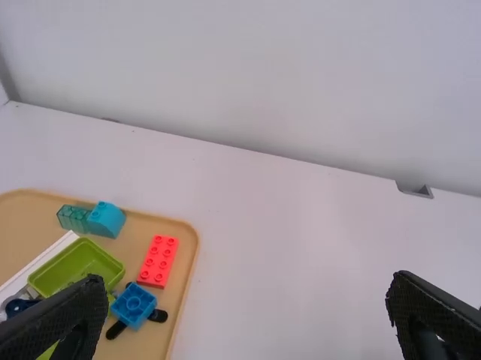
1. width check, the red brick seen at (159,261) vs 60 mm: is it wider
(Y/N)
N.
2. Am I right that the blue brick seen at (134,304) is wider than 20 mm? (Y/N)
Y.
3. Longest side of the red brick seen at (159,261) — how long? [mm]
About 63 mm, I think.
4. Which is closer to the camera if you compare the blue brick seen at (134,304) and the wooden tray seen at (186,259)?
The blue brick, it seems.
